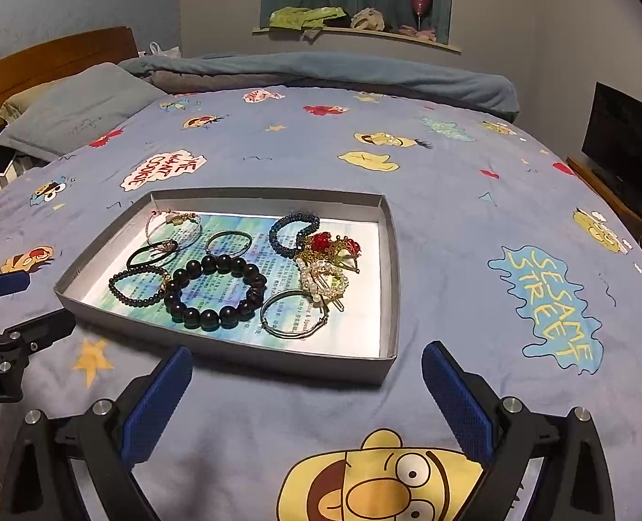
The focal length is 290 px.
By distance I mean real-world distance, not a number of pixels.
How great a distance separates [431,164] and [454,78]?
814 mm

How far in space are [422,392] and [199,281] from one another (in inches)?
7.98

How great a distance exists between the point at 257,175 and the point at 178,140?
1.044 ft

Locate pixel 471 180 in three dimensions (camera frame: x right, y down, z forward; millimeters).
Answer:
(249, -132, 414)

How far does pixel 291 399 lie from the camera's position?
16.2cm

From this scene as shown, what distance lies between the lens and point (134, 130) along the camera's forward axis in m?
0.640

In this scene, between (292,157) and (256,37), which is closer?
(292,157)

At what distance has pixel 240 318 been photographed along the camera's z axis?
0.210 m

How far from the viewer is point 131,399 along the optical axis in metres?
0.064

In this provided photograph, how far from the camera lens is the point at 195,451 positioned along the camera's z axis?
0.137 meters

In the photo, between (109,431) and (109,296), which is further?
(109,296)

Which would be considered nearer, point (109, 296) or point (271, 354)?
point (271, 354)

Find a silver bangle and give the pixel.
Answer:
(292, 314)

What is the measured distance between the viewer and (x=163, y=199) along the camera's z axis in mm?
323

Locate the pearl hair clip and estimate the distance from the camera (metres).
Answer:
(324, 279), 0.241 metres

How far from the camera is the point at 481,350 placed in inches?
7.44

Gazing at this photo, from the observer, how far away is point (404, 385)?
16.5 centimetres

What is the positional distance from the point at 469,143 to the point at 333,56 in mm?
758

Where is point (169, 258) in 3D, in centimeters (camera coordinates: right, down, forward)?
(-15.5, -0.2, 26.4)
